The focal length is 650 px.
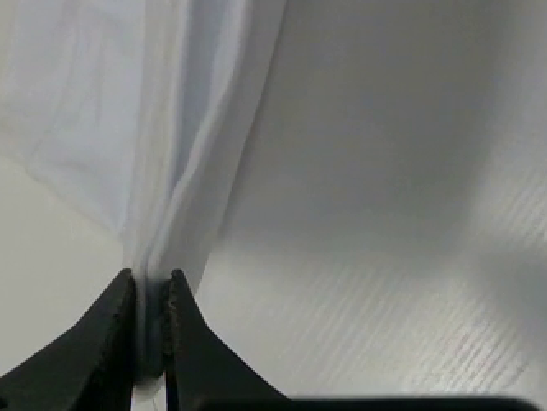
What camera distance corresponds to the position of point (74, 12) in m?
0.365

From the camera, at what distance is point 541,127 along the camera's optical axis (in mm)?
245

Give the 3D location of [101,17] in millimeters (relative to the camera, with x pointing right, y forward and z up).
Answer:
(-97, 354, 106)

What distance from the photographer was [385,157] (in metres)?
0.273

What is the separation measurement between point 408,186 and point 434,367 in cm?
7.1

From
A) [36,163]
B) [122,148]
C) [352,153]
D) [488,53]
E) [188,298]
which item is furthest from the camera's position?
[36,163]

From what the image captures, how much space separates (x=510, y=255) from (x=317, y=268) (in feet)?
0.252

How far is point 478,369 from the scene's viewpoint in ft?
0.832

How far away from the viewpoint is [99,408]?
7.7cm

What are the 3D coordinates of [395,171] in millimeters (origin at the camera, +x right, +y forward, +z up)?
(48, 271, 14)

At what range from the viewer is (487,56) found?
25.4cm

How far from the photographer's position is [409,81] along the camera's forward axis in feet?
0.880

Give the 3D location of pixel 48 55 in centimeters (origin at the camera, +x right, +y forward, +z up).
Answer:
(-13.6, 37.6, 9.1)

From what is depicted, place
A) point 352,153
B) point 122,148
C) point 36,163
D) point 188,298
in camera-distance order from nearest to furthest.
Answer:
point 188,298 < point 352,153 < point 122,148 < point 36,163

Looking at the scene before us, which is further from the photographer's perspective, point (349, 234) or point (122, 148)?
point (122, 148)

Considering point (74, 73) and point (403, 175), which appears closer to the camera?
point (403, 175)

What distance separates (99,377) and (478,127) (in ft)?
0.672

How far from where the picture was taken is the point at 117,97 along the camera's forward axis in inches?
13.63

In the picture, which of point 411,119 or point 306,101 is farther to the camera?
point 306,101

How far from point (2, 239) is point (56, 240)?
0.053 meters

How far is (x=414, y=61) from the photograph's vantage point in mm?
267

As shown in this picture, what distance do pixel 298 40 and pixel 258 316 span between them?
0.415ft

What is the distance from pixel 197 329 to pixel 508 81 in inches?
7.39
